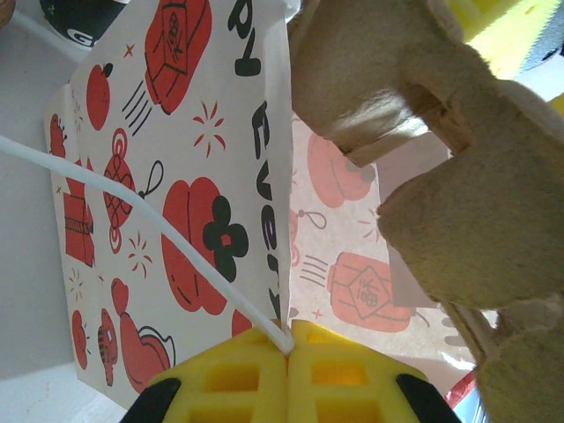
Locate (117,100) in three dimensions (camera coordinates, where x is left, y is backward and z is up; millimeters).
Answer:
(84, -175, 56)

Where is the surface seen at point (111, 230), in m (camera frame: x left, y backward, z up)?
(0.099, -0.200, -0.011)

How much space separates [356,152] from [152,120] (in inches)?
3.52

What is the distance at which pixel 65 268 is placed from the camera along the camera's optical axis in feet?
0.867

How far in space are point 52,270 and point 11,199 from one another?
61mm

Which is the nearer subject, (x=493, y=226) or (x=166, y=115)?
(x=493, y=226)

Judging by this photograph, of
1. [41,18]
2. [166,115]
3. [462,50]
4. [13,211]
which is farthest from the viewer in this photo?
[41,18]

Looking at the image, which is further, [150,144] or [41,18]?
[41,18]

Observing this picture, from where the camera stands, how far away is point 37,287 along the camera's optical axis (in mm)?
261

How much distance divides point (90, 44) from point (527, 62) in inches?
12.49

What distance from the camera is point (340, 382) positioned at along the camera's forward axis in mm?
72

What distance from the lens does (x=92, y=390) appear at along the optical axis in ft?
0.905

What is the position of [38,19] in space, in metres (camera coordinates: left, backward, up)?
(0.202, -0.285, 0.159)

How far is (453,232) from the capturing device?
0.080m

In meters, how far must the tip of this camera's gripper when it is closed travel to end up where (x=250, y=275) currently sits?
0.023

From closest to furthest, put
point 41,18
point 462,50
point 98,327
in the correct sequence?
1. point 462,50
2. point 98,327
3. point 41,18

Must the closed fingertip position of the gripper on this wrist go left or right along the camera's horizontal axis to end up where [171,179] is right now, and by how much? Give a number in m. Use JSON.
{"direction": "left", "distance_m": 0.048}

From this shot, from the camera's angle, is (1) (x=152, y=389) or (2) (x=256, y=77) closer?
(1) (x=152, y=389)

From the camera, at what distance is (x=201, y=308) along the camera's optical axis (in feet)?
0.467

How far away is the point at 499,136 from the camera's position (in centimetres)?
7.3

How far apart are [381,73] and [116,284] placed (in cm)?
18.2

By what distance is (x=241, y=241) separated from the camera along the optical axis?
11.0 cm

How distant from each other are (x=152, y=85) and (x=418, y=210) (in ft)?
0.407

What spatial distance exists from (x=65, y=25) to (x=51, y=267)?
19.3cm

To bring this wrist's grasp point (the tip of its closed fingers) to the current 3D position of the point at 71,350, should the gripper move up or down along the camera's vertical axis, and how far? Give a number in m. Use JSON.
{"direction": "down", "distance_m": 0.075}

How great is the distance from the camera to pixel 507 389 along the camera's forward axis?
0.268 feet

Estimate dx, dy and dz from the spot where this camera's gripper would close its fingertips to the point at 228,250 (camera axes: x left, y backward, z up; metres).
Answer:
(0.020, -0.022, 0.022)
